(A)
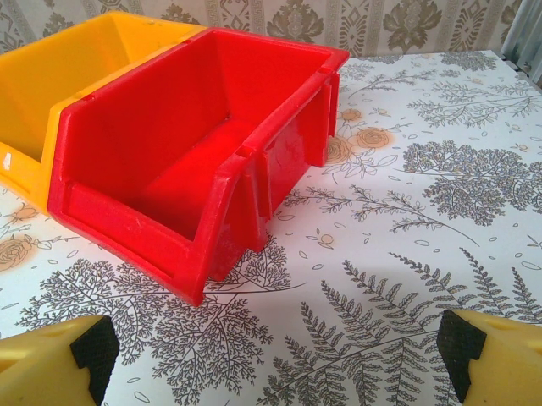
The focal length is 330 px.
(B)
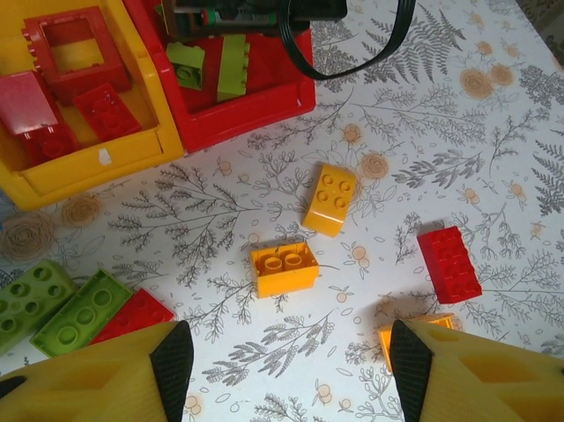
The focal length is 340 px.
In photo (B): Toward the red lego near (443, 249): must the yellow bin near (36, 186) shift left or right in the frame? right
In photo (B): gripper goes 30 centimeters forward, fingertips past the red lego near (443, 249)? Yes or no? yes
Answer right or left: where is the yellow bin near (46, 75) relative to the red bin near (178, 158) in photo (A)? left
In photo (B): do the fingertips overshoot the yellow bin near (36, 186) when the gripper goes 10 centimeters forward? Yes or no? no
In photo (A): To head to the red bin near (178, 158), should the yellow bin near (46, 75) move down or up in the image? down
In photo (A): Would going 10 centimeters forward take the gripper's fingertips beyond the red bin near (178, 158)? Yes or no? no
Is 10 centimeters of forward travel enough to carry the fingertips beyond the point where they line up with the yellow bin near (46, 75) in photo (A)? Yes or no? no
